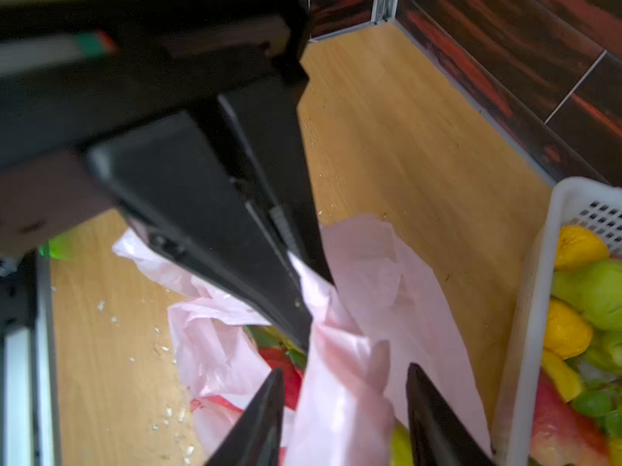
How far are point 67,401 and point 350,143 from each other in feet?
1.53

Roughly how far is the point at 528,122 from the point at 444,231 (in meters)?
0.26

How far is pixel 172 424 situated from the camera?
0.971 feet

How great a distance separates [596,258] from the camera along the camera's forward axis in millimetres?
245

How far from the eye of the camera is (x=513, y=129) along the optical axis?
17.15 inches

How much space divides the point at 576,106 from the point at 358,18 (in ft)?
1.71

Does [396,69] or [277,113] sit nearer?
[277,113]

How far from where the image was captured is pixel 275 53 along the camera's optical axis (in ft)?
0.29

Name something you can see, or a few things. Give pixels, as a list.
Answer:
- pink handle strap (350, 258)
- bunched strap (341, 404)

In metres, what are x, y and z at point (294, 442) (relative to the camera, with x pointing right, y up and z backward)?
(-0.004, -0.047, -0.064)

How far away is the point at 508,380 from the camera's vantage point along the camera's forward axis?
0.835 feet

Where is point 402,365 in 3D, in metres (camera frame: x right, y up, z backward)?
(0.055, -0.073, -0.148)

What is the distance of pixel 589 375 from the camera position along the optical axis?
24.6cm

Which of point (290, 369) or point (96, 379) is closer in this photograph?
point (290, 369)

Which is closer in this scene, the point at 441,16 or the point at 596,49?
the point at 596,49

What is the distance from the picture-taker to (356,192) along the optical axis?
397mm

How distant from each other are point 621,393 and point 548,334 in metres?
0.07

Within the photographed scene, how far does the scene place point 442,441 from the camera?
0.06 metres
